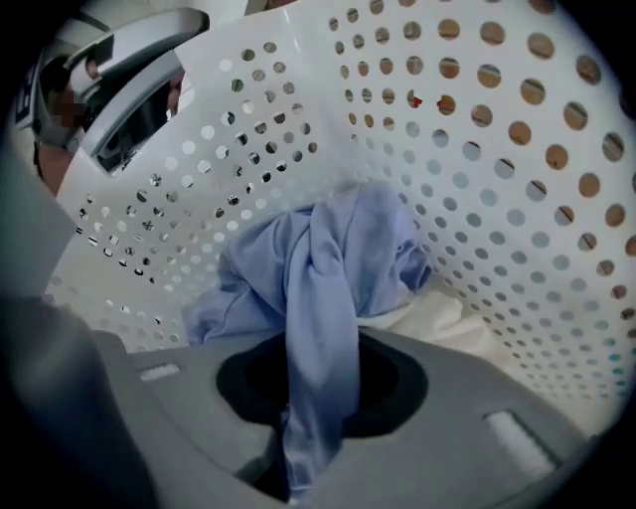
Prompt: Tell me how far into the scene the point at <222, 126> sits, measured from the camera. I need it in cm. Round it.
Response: In this image, the depth of the point at <222, 126> is roughly 7 cm.

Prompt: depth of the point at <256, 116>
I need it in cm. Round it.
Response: The camera sees the point at <256, 116> at a depth of 8 cm.

